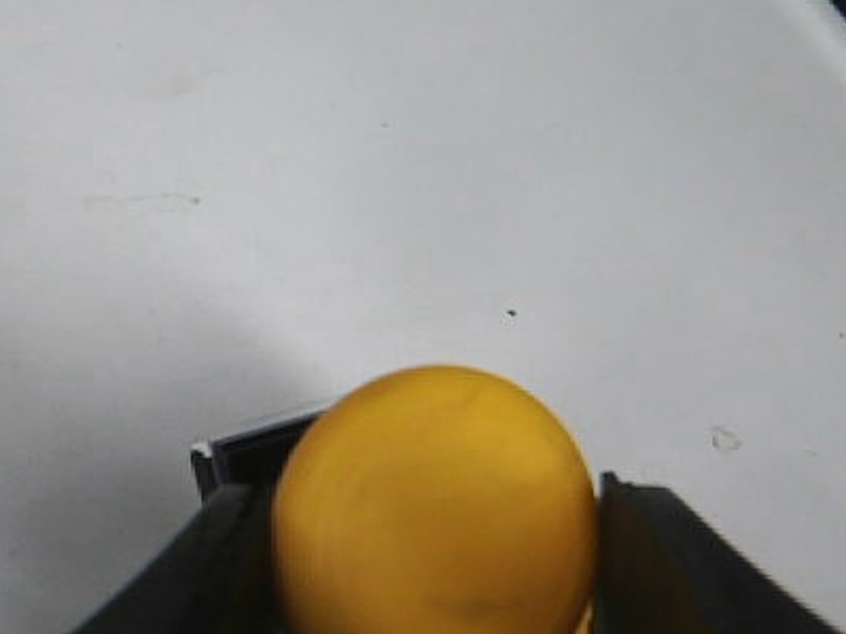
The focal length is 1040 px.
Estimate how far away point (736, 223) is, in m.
0.28
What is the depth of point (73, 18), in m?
0.23
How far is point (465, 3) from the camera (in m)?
0.26
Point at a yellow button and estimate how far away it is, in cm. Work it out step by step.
Pixel: (435, 514)
Opposite edges: (274, 543), (594, 543)
Span in the image = 594 - 274 = 320 px
Physical span ≈ 3.6 cm
Distance from the camera = focal length · physical span / span in the image = 1040 · 3.6 / 320 = 11.7 cm
